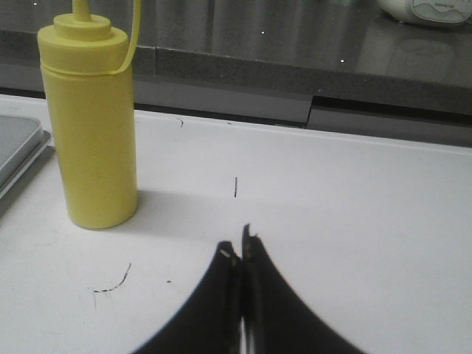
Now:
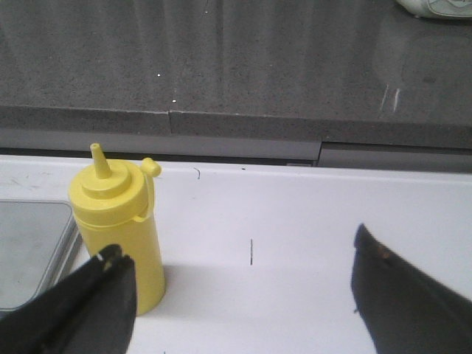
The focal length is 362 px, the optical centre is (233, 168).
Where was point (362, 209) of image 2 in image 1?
[353, 163]
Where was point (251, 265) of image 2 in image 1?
[234, 197]
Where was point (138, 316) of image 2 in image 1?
[102, 230]
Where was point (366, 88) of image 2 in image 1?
[357, 55]
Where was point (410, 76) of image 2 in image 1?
[399, 52]
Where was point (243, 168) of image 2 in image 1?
[230, 123]
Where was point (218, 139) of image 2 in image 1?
[205, 87]
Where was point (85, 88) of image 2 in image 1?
hidden
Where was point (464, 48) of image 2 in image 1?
[448, 42]
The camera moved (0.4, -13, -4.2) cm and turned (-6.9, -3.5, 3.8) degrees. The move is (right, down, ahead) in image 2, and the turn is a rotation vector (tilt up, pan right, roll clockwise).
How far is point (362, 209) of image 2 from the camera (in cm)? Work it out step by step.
Match in image 1: (353, 163)
Lens distortion: small
With the camera's turn undone = (353, 163) rotated by (6.9, 3.5, -3.8) degrees = (377, 110)
Disparity in y = 110 − 209 = -99 px
Pixels from centre = 110 − 168 = -58 px
Depth = (focal length × move down − pixels from centre × move ahead) ÷ disparity = (362 × (-13) − (-58) × (-4.2)) ÷ (-99) = (-4706 − 243.6) ÷ (-99) = -4949.6 ÷ (-99) = 50.0 cm
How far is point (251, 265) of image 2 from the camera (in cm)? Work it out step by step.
Match in image 1: (234, 197)
Lens distortion: small
With the camera's turn undone = (234, 197) rotated by (6.9, 3.5, -3.8) degrees = (257, 153)
Disparity in y = 153 − 265 = -112 px
Pixels from centre = 153 − 168 = -15 px
Depth = (focal length × move down − pixels from centre × move ahead) ÷ disparity = (362 × (-13) − (-15) × (-4.2)) ÷ (-112) = (-4706 − 63) ÷ (-112) = -4769 ÷ (-112) = 42.6 cm
